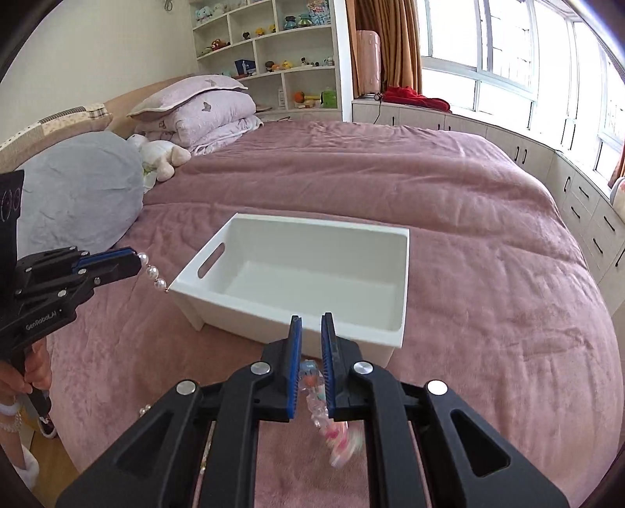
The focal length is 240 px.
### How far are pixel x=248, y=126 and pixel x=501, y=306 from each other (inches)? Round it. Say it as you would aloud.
Fifty-eight inches

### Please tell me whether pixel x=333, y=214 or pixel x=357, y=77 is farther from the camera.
Pixel x=357, y=77

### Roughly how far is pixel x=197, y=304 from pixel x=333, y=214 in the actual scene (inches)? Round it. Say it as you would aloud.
Fourteen inches

